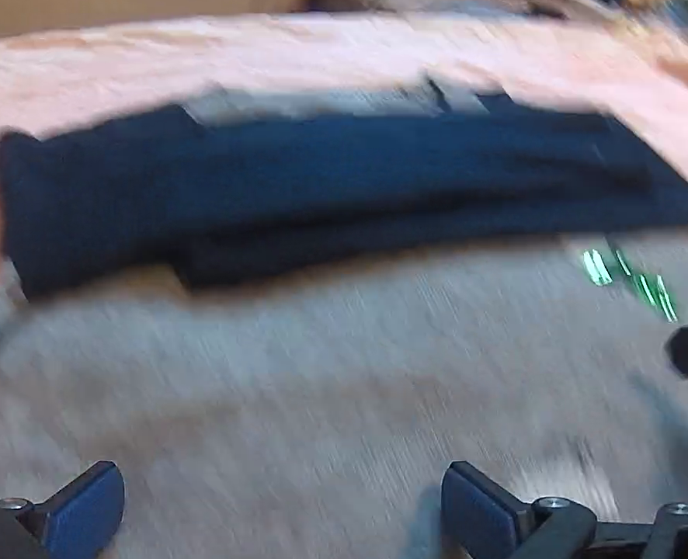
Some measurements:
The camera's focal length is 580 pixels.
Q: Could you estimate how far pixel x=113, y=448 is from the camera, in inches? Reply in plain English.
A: In this image, the depth of pixel x=113, y=448 is roughly 6.1 inches.
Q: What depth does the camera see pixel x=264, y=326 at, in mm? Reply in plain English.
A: From the lens, pixel x=264, y=326 is about 203 millimeters away.
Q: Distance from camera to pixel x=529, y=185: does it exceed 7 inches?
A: Yes.
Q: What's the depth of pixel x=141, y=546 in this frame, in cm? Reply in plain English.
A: The distance from the camera to pixel x=141, y=546 is 13.1 centimeters.
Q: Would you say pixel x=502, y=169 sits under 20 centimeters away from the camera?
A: No.
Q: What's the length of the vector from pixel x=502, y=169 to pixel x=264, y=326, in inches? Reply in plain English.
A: Pixel x=264, y=326 lies at a distance from pixel x=502, y=169 of about 6.7 inches.
